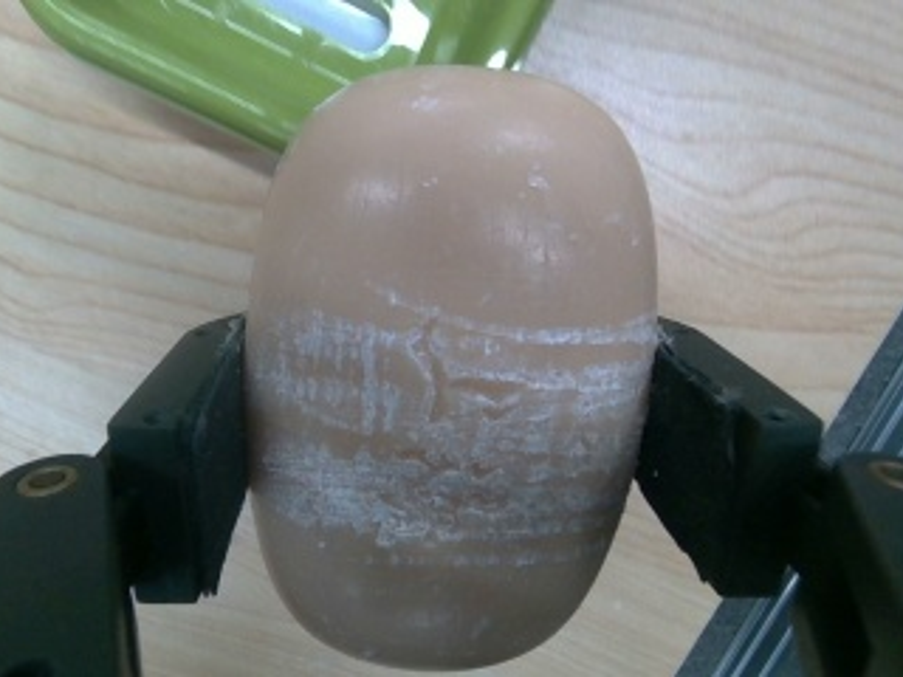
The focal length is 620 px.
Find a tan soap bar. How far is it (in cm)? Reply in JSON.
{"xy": [450, 320], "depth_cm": 7.2}
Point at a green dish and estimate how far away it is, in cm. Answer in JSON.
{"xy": [246, 66], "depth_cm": 11.1}
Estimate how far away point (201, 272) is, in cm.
15.2
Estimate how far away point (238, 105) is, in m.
0.109
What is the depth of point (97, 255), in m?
0.151
